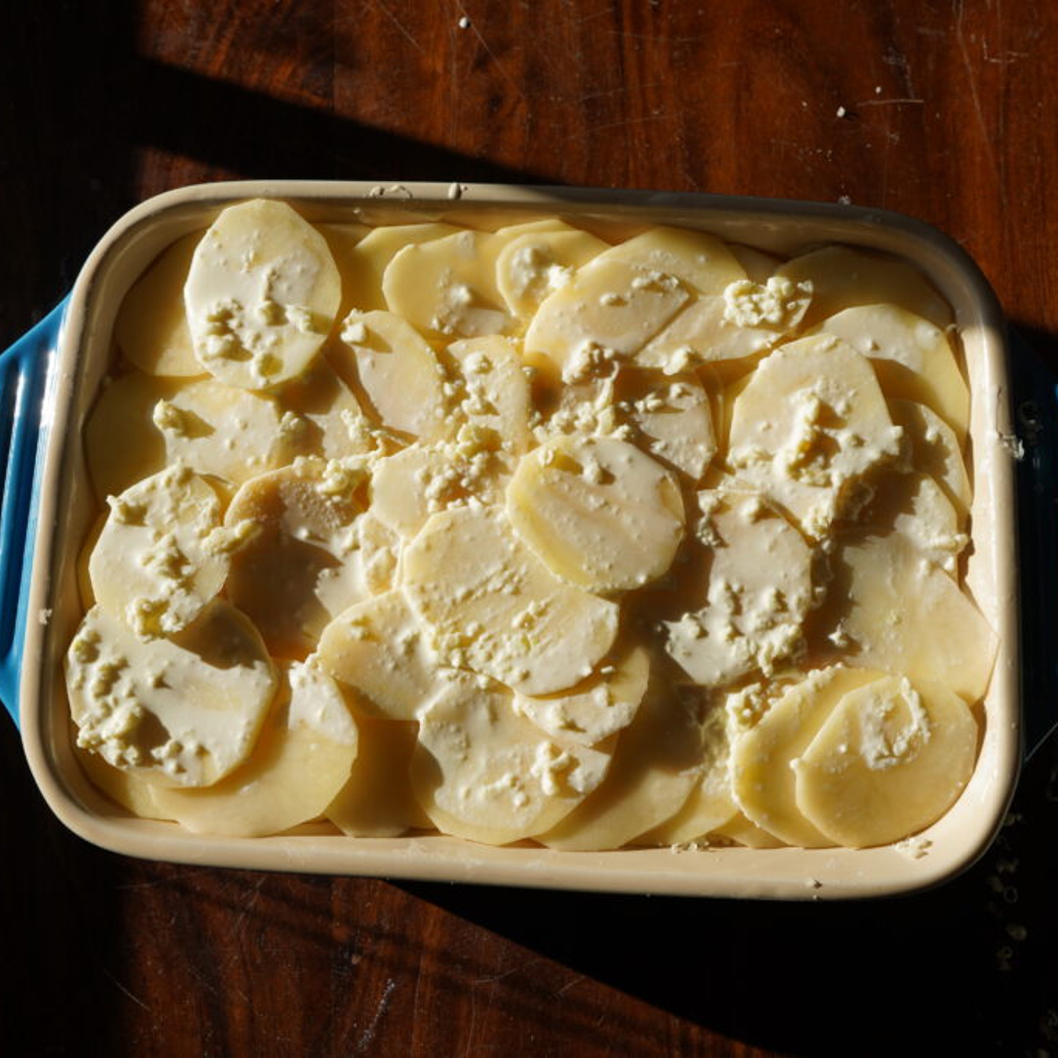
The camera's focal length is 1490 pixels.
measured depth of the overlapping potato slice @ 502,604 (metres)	0.472
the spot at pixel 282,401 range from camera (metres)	0.491
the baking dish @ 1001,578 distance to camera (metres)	0.468
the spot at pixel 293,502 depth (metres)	0.482
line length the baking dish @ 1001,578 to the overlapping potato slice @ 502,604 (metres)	0.157
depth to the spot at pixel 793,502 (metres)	0.479
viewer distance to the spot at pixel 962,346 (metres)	0.491
